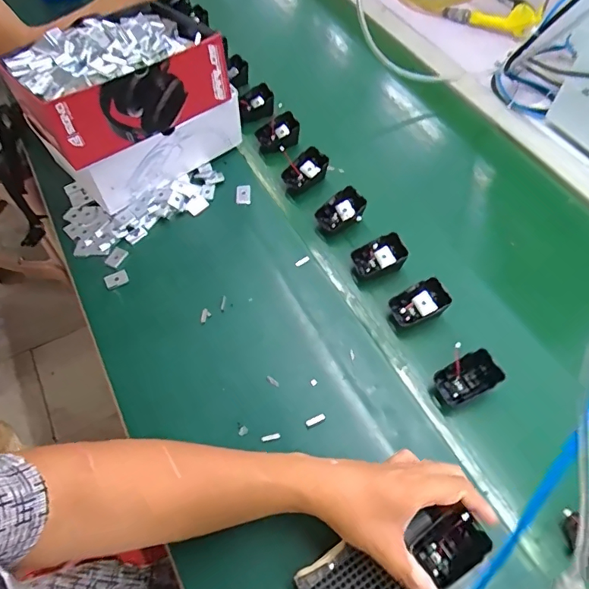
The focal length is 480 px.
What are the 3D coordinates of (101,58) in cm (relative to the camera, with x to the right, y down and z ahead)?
(-23.6, -28.8, 57.8)

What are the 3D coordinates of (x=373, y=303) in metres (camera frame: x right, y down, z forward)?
(0.102, 0.011, 0.622)

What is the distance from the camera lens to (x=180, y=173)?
69.9cm

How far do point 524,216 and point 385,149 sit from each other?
0.927 feet

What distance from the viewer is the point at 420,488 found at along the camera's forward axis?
0.422m

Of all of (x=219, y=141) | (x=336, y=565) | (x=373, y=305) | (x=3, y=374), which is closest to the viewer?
(x=336, y=565)

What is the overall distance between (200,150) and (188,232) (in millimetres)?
128

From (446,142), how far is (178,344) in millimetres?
580

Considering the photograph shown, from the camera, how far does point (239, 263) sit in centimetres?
63.4

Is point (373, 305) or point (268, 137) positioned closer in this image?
point (373, 305)

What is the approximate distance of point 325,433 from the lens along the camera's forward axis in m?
0.517

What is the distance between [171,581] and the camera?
0.543 m

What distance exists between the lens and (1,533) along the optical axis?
31.9 cm

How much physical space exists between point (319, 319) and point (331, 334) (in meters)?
0.025

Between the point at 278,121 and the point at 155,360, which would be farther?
the point at 278,121

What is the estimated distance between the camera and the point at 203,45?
0.595 m

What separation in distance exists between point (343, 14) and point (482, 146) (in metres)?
0.553

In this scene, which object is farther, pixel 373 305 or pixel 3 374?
pixel 3 374

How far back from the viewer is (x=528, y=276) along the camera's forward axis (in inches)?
29.54

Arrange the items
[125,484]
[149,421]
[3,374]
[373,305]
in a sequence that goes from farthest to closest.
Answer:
[3,374] → [373,305] → [149,421] → [125,484]

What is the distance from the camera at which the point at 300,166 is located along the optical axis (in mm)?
715

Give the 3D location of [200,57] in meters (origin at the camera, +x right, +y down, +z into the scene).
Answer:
(-0.118, -0.299, 0.597)

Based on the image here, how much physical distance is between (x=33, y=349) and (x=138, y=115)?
0.951 m
